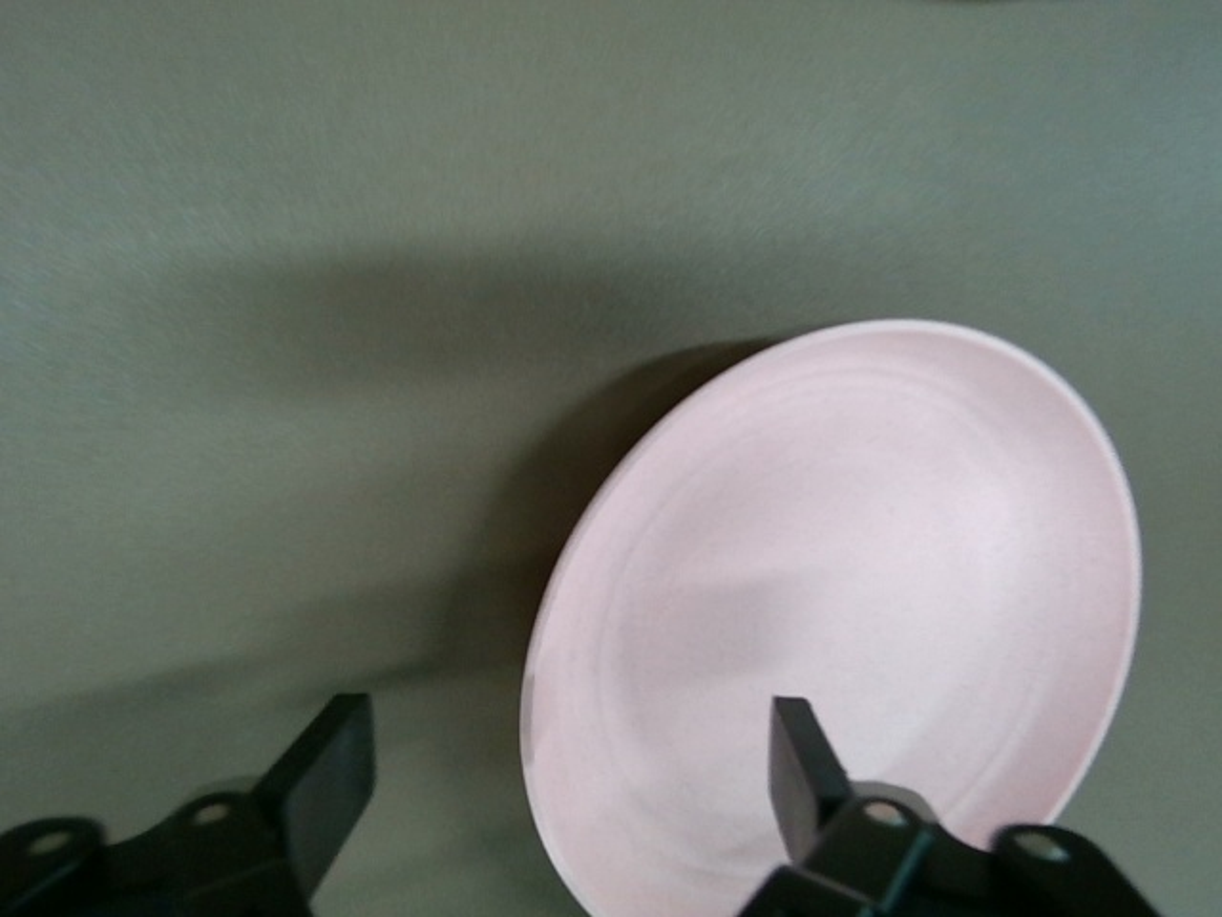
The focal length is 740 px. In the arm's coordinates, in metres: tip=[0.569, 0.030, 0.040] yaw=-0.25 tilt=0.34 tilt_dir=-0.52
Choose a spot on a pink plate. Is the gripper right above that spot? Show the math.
Pink plate: at (881, 524)
Spot straight below the gripper: (545, 699)
Offset right in the picture ≈ 0.113 m
Offset up in the picture ≈ 0.029 m
Picture right, in the arm's axes = (cos(yaw), sin(yaw)) = (cos(-0.25), sin(-0.25)) = (0.969, -0.247)
Picture up, in the arm's axes = (-sin(yaw), cos(yaw)) = (0.247, 0.969)
Move = offset right * picture right + offset up * picture up = 0.113 * (0.969, -0.247) + 0.029 * (0.247, 0.969) = (0.117, 0.000) m
Goal = tip + move = (0.569, 0.030) + (0.117, 0.000) = (0.686, 0.030) m
Distance to move = sqrt(0.117^2 + 0.000^2) = 0.117 m
Lined up (within 0.02 m)? 0.117 >= 0.02, so no
